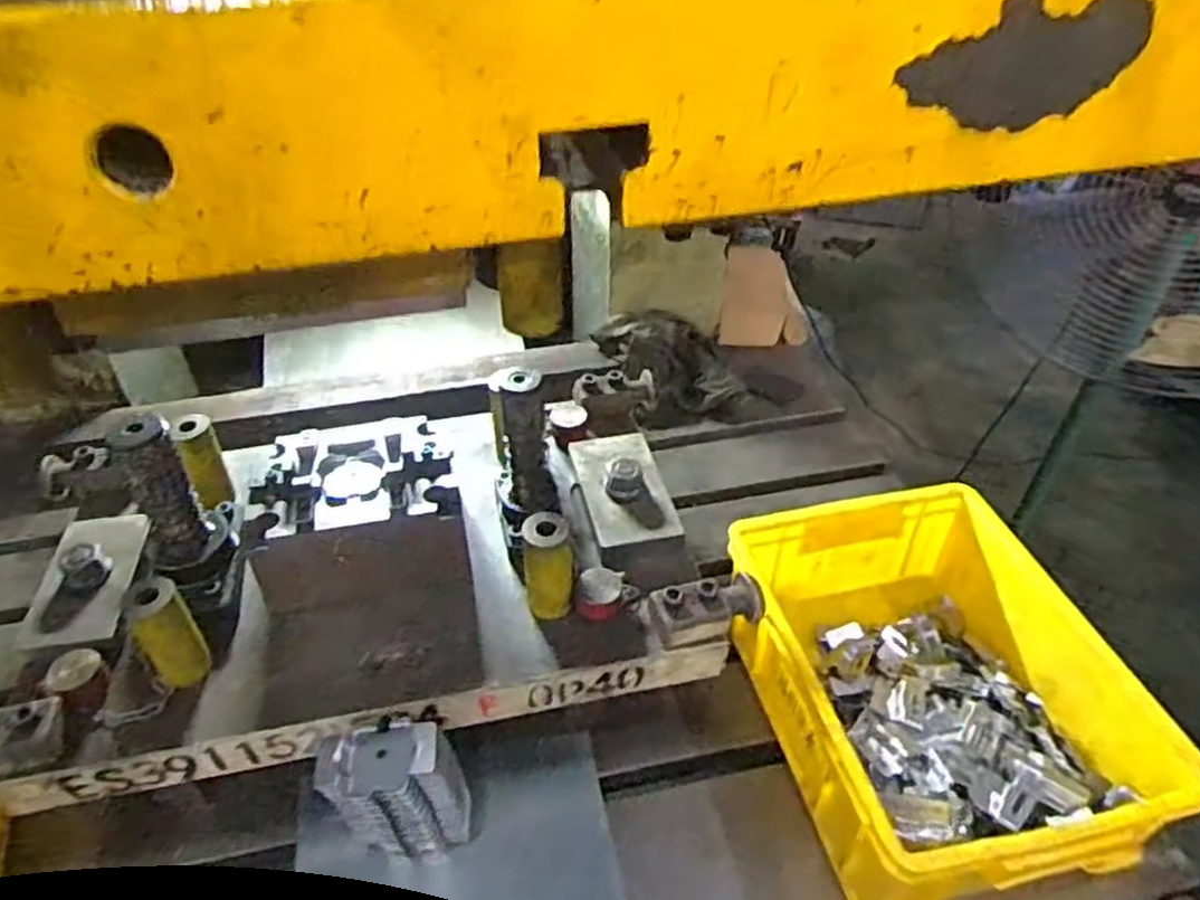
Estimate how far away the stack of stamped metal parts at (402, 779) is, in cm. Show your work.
Opposite edges: (313, 789), (470, 789)
Real span ≈ 12.5 cm
Apparent span = 470 − 313 = 157 px
Focal length ≈ 810 px
Depth = focal length × real span ÷ apparent span = 810 × 12.5 ÷ 157 = 64.5 cm
